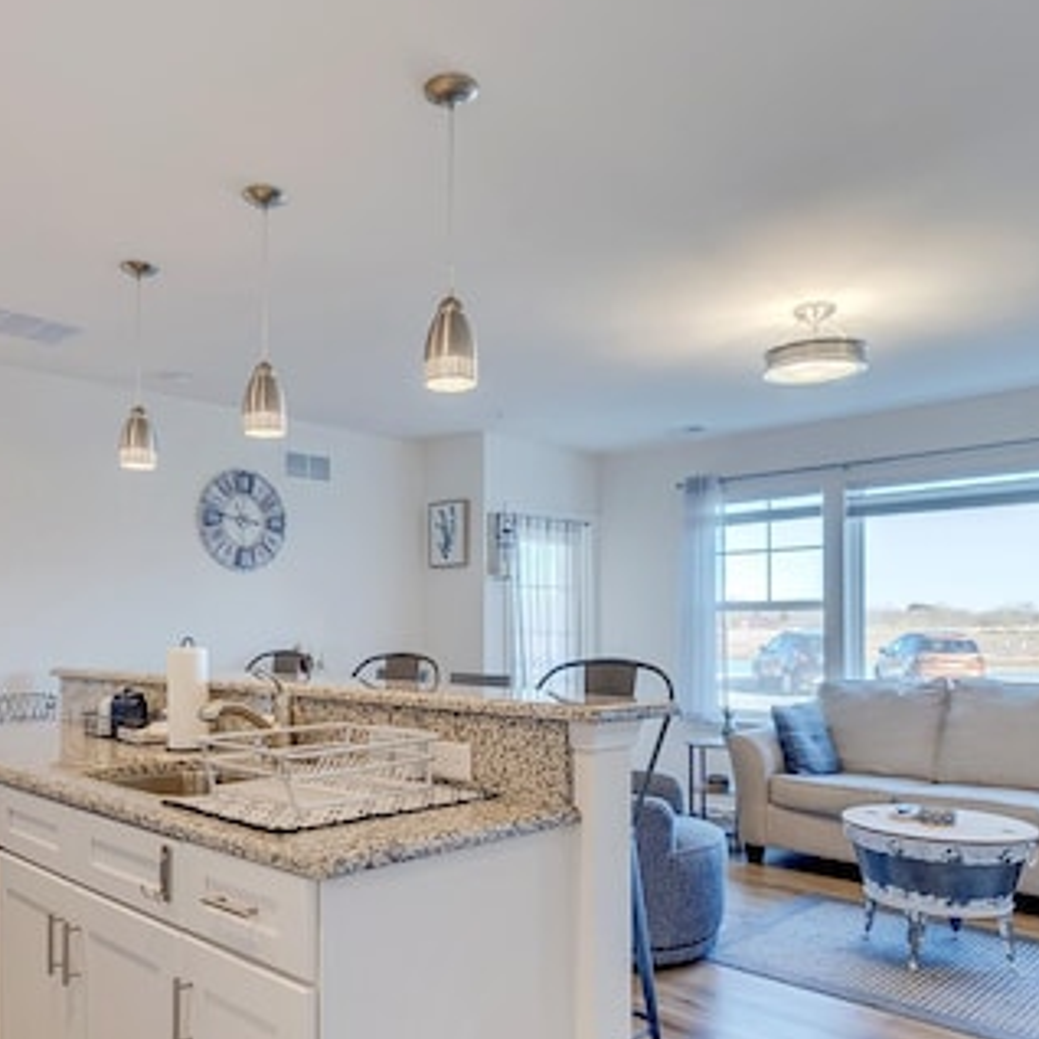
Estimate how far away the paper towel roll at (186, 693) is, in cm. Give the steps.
Endpoints: (186, 638), (184, 749)
True span ≈ 31.6 cm
Span in the image = √((186 − 184)² + (749 − 638)²) = 111 px
Focal length ≈ 950 px
Distance = focal length × true span / span in the image = 950 × 31.6 / 111 = 270.5 cm
